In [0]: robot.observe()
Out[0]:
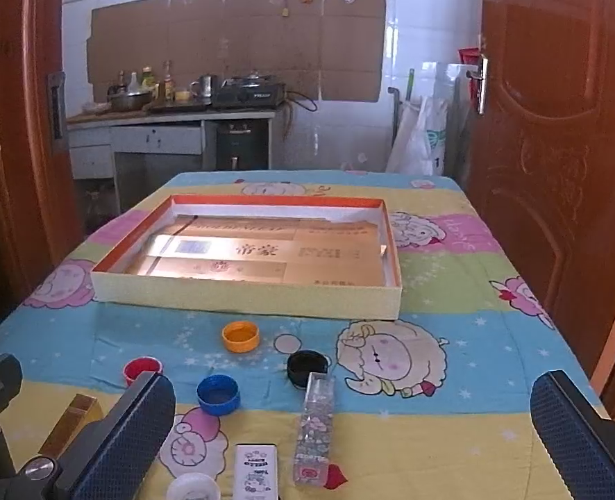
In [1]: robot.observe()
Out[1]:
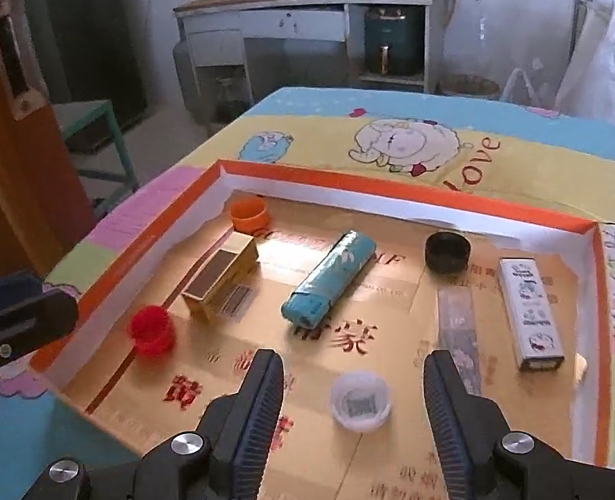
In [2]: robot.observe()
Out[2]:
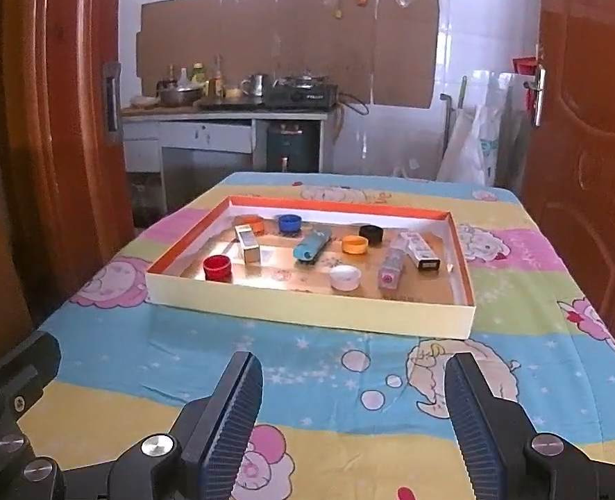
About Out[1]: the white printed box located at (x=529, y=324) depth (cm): 20.8
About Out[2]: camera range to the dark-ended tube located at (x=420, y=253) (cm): 45.9
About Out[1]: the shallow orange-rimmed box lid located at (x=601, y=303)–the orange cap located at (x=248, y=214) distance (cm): 25.6
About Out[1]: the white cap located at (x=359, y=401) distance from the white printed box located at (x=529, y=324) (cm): 10.1
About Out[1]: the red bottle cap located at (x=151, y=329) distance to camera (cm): 24.8
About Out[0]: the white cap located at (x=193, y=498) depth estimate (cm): 20.7
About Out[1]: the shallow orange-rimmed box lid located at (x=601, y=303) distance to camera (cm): 19.4
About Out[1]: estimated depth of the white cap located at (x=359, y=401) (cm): 19.7
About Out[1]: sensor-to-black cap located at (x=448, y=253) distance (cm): 26.2
